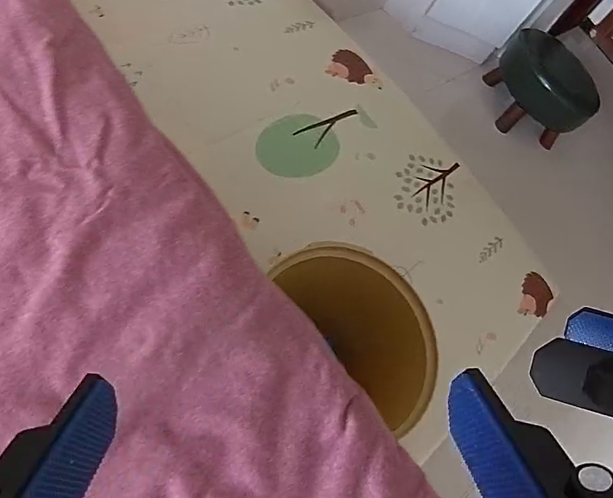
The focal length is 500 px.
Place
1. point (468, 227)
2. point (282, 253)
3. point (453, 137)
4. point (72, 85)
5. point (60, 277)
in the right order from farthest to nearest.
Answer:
point (453, 137) → point (468, 227) → point (282, 253) → point (72, 85) → point (60, 277)

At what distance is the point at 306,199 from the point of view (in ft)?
3.390

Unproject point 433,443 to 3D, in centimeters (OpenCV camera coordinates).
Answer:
(25.6, 38.5, 91.2)

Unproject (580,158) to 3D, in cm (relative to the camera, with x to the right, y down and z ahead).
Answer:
(96.7, -31.7, 153.8)

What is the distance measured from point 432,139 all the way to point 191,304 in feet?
3.470

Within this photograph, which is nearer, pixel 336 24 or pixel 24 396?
pixel 24 396

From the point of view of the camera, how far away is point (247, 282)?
0.364 m

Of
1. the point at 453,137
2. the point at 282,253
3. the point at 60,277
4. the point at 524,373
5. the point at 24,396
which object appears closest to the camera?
the point at 24,396

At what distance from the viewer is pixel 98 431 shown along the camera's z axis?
0.102 meters

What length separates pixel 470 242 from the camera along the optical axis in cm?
114.9

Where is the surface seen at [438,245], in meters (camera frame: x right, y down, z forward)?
(0.303, -0.008, 1.111)

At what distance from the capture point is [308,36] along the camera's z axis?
125.2cm

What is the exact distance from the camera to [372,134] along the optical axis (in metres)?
1.179

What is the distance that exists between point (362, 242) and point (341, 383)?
0.701m

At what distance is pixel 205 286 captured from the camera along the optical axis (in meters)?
0.343

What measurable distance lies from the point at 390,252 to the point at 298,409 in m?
0.754

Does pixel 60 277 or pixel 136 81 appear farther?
pixel 136 81

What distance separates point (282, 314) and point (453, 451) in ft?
2.434

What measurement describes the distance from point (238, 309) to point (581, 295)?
1246 millimetres

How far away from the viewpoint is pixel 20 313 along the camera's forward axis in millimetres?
284

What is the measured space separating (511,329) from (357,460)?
35.17 inches

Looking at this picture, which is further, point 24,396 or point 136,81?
point 136,81

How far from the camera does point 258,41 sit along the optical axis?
3.881ft
